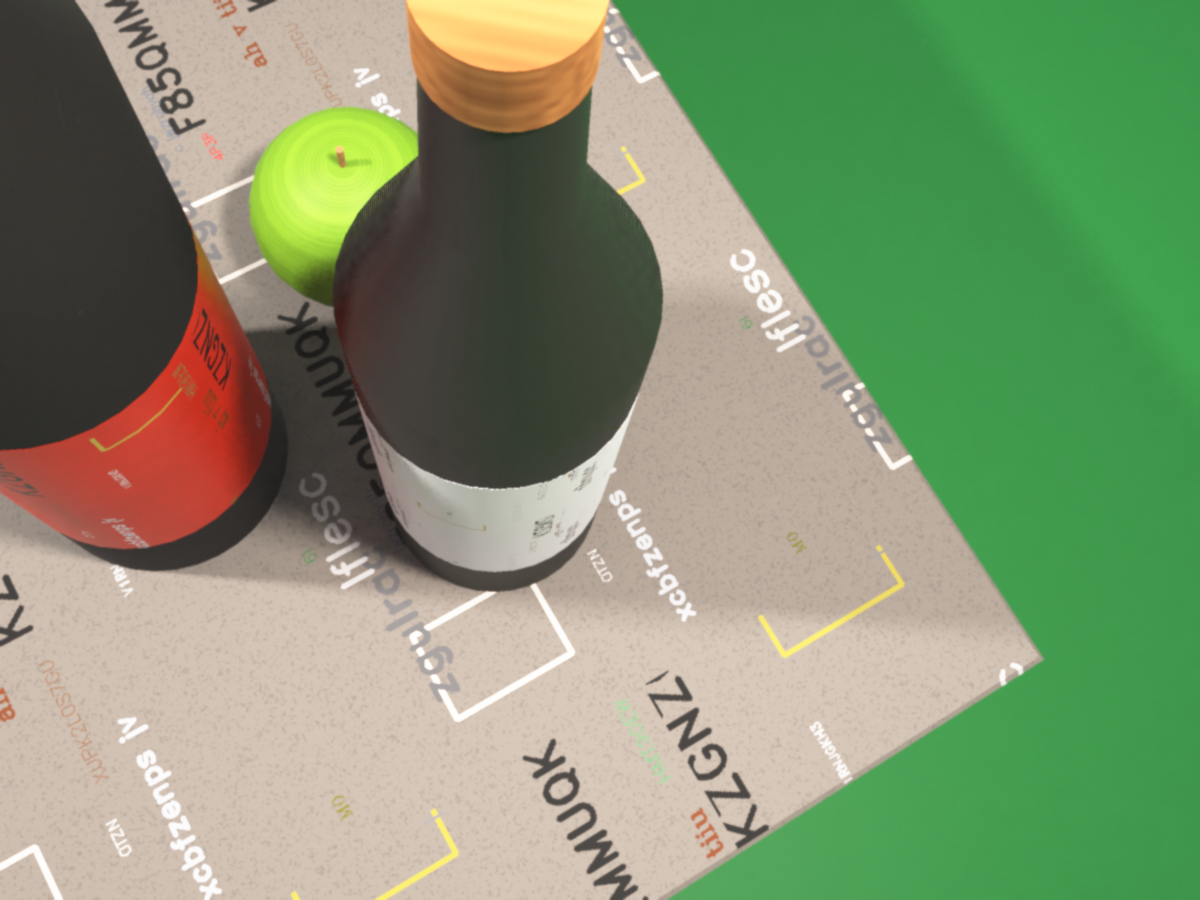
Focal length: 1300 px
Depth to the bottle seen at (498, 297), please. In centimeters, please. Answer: about 25.3 centimeters
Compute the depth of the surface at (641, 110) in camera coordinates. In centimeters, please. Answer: about 52.6 centimeters
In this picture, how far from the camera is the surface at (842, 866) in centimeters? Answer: about 114.1 centimeters
